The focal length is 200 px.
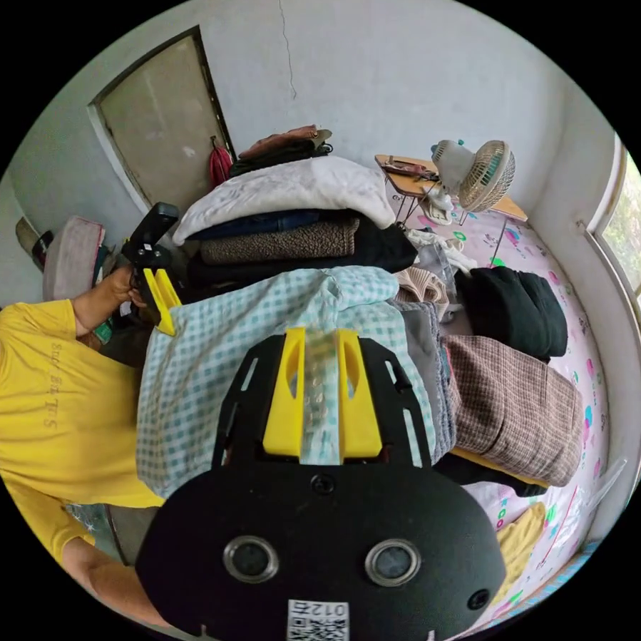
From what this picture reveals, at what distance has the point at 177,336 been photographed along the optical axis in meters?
0.215

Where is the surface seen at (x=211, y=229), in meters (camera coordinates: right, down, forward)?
(-0.192, -0.163, 0.302)

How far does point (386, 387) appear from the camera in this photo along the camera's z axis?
78 mm

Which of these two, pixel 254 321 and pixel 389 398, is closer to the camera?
pixel 389 398

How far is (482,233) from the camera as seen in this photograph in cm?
105.8

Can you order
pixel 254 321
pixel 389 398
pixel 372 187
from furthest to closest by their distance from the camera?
1. pixel 372 187
2. pixel 254 321
3. pixel 389 398

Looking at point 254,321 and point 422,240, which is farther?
point 422,240

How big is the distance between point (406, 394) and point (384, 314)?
0.414ft

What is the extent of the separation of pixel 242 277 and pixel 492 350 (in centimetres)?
55.1

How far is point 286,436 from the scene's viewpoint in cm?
6.0

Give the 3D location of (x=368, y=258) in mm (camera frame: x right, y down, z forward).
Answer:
(84, -110, 338)

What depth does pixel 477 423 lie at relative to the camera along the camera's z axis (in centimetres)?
25.2

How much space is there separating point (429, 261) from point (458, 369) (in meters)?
0.512

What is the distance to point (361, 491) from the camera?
40 mm

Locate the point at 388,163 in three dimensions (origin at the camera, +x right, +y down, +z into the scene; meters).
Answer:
(0.291, -0.669, 0.670)

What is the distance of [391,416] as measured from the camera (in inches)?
2.62

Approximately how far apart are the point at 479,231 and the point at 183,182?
6.827 ft

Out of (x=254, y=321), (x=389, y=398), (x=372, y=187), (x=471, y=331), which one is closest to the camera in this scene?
(x=389, y=398)

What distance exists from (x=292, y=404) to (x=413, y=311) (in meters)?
0.175

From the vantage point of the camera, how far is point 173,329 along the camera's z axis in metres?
0.218

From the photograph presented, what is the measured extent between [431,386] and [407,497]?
0.535 feet

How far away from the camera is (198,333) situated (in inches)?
8.34

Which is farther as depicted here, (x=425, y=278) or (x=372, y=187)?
(x=425, y=278)
